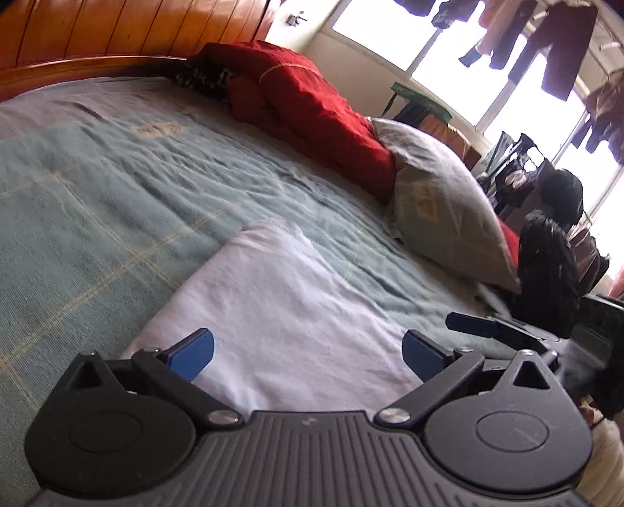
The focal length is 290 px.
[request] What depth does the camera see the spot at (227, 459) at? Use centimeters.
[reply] About 4.8 centimeters
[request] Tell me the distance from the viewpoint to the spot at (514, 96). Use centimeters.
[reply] About 174.5 centimeters
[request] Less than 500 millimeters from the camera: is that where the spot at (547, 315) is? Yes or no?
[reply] No
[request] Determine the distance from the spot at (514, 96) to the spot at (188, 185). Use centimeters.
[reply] About 277.5 centimeters
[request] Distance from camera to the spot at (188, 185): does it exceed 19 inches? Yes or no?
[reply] No
